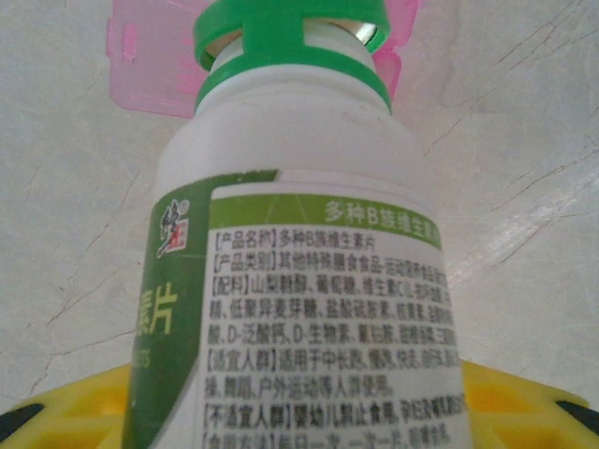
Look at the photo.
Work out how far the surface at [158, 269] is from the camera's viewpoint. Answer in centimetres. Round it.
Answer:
5cm.
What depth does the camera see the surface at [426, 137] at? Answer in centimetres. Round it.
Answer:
13cm.
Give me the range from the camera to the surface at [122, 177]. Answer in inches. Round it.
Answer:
6in.
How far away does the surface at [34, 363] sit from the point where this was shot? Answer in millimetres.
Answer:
173mm.
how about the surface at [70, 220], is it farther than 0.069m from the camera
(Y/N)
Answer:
Y.
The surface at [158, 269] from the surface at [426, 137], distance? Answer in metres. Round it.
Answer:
0.11m.
